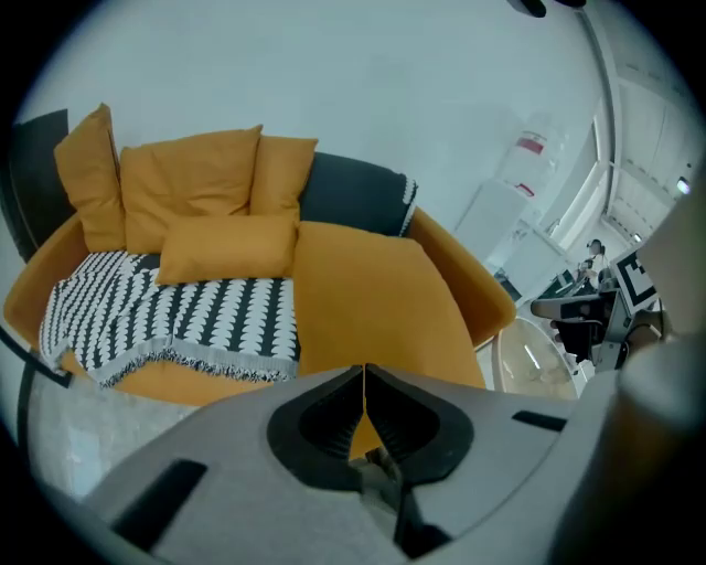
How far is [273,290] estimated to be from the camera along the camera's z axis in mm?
371

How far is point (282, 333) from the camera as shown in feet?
1.034

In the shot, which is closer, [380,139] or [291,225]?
[291,225]

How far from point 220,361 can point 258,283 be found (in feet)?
0.642

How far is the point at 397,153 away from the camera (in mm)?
577

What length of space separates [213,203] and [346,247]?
391 mm

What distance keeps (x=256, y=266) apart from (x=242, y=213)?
0.668 feet

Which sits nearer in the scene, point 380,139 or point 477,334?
point 477,334

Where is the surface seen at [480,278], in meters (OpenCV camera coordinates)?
(0.351, -0.012, 0.413)

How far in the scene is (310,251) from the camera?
1.136 ft

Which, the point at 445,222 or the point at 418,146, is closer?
the point at 418,146

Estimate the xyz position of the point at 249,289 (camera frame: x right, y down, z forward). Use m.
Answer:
(-0.252, 0.016, 0.355)

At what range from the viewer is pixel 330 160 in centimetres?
51.2

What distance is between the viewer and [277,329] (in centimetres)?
31.7

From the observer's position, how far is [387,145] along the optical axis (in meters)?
0.545

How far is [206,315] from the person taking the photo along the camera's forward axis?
0.938 ft

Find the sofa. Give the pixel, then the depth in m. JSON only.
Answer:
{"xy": [469, 291], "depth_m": 0.436}

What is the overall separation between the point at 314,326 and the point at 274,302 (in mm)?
154
